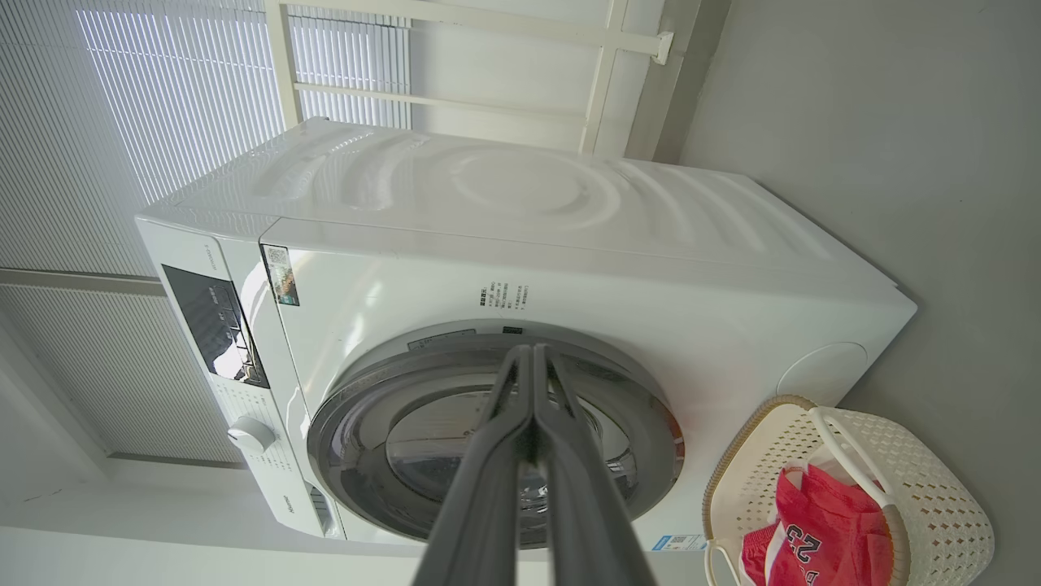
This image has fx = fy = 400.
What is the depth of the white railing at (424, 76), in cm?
109.7
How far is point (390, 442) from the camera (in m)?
0.535
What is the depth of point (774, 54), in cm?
73.8
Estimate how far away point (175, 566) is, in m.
1.741
